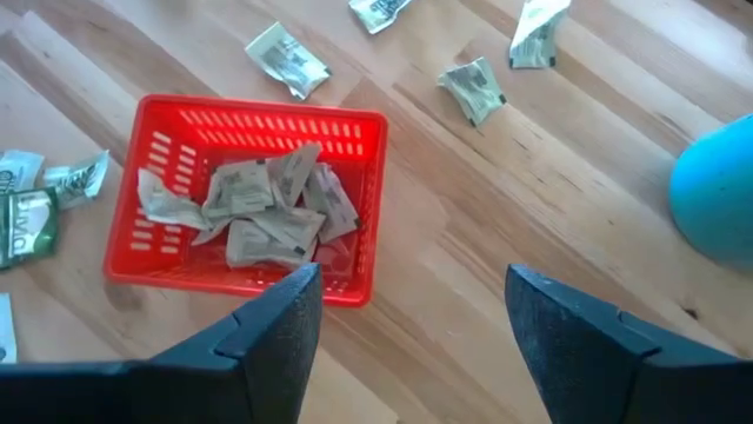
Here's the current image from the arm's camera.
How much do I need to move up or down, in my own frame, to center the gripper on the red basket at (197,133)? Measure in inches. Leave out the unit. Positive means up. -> 0.6
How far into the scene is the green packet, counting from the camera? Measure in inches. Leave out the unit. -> 10.8
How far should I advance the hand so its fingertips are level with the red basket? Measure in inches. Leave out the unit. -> 6.8
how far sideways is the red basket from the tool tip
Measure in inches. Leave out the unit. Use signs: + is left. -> 5.5
